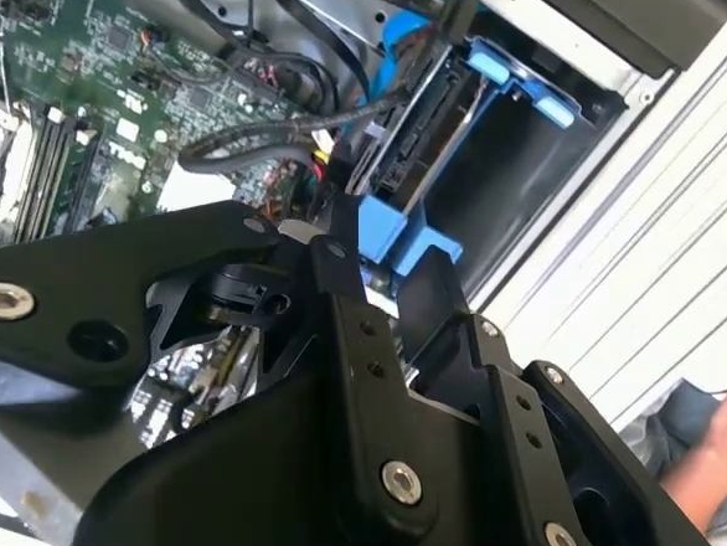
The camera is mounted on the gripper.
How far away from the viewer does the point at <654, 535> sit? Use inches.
3.2in
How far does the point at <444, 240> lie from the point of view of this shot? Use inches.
8.6in
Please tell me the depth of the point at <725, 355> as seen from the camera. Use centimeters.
55.4cm
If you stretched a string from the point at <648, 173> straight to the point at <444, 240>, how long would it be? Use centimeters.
23.0cm
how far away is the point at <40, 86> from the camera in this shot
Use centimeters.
32.6cm
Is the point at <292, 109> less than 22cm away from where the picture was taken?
no
